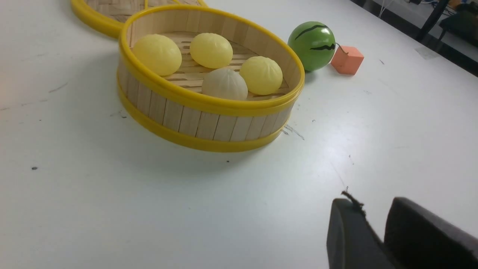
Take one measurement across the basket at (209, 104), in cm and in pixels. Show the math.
True span ≈ 18.7 cm
Edge pixels: (121, 57), (294, 102)
Span in pixels = √((294 − 121)² + (102 − 57)²) = 179 px
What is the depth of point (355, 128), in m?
0.471
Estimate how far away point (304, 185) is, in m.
0.357
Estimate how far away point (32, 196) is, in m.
0.268
